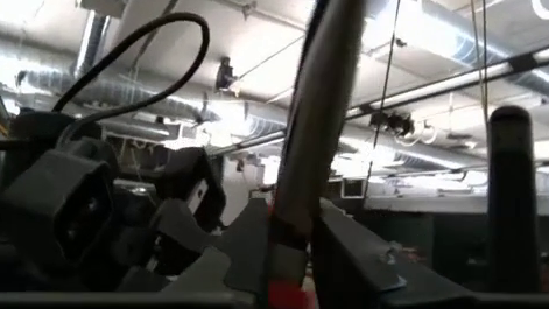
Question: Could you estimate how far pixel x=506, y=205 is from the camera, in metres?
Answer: 1.198 metres

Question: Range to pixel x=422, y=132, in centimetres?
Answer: 473.5 centimetres

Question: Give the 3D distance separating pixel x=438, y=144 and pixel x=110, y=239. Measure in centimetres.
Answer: 524.1 centimetres

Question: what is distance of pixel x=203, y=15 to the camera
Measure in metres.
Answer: 3.424 metres

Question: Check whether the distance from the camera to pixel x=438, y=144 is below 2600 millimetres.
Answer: no

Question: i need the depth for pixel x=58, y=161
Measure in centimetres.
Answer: 20.2 centimetres

